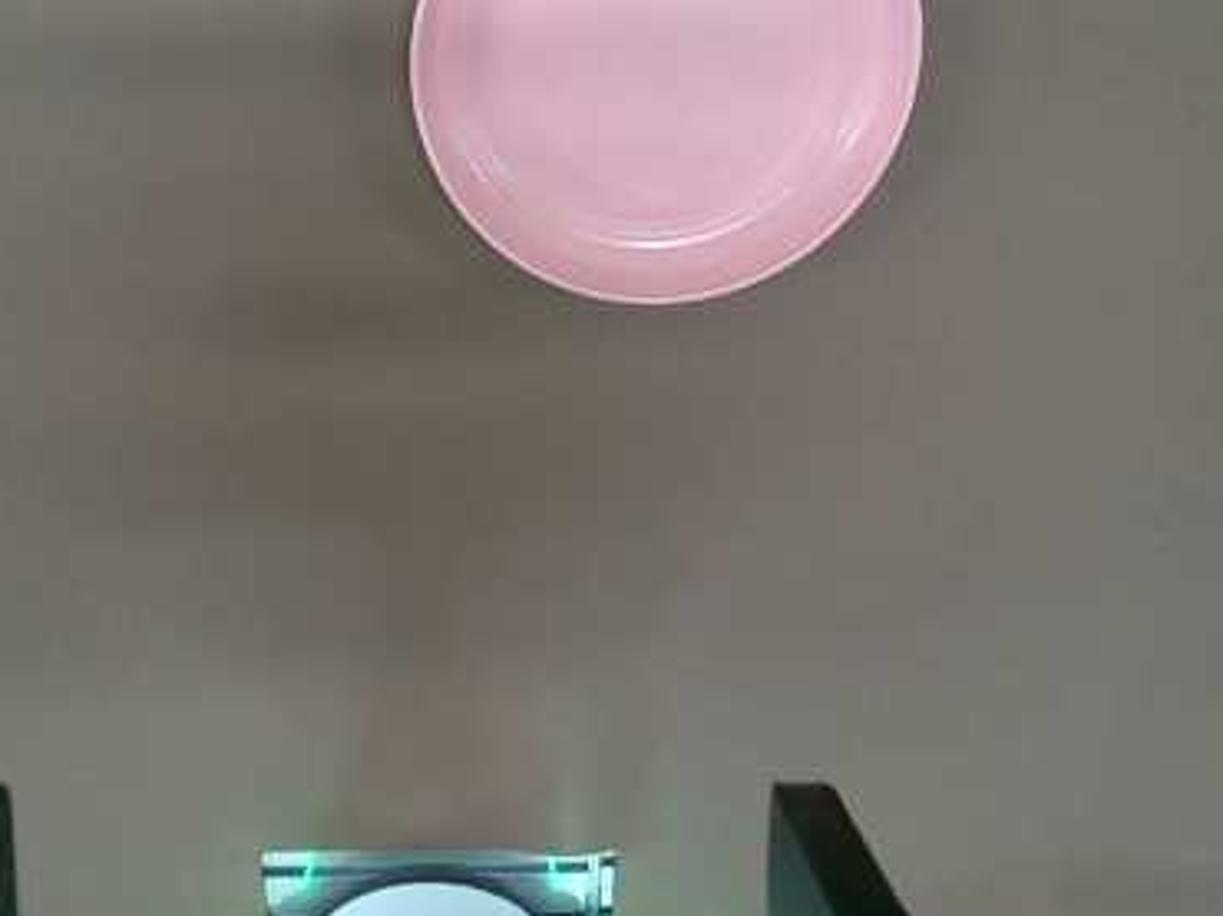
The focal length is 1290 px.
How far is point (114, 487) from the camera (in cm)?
60.0
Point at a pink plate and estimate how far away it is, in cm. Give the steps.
Location: (669, 18)
Edge pixels: (414, 51), (920, 51)
Apparent span = 920 - 414 = 506 px
Physical span: about 19.9 cm
Distance = focal length * physical span / apparent span = 1290 * 19.9 / 506 = 50.7 cm
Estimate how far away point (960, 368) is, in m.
0.581
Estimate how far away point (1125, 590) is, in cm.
63.2
